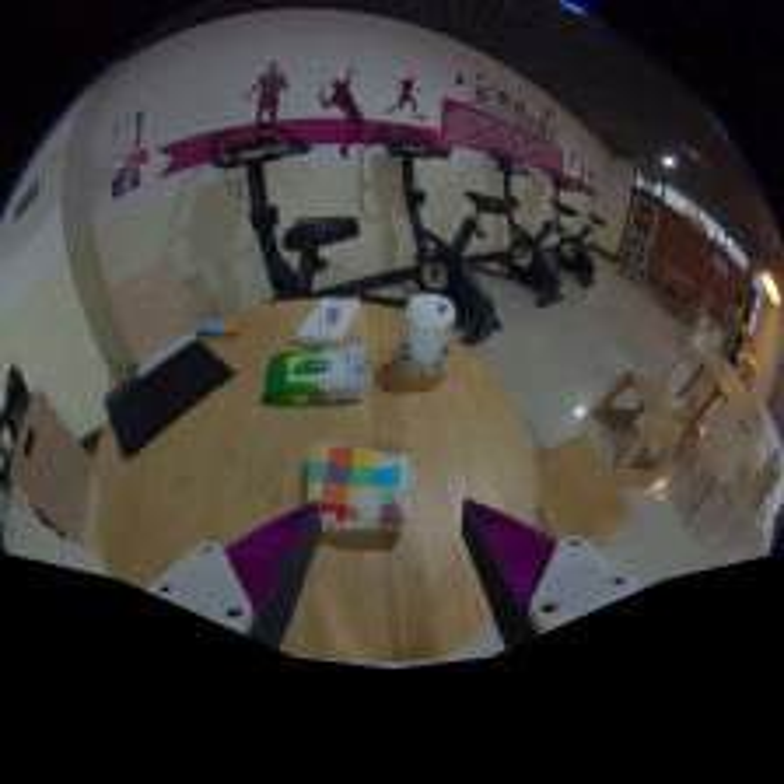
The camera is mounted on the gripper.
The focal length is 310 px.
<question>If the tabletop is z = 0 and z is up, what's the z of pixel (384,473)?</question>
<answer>It's 5.4 centimeters up.</answer>
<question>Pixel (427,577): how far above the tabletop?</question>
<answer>It's 0.0 centimeters up.</answer>
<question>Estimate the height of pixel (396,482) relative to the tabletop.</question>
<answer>Its height is 5.7 centimeters.</answer>
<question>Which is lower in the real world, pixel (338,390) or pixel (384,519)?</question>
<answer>It's pixel (338,390).</answer>
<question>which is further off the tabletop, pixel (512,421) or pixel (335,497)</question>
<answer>Pixel (335,497) is higher.</answer>
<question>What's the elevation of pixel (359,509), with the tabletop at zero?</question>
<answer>Its height is 5.6 centimeters.</answer>
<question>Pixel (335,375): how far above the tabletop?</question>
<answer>Its height is 4.1 centimeters.</answer>
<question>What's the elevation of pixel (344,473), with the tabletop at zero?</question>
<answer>Its height is 5.4 centimeters.</answer>
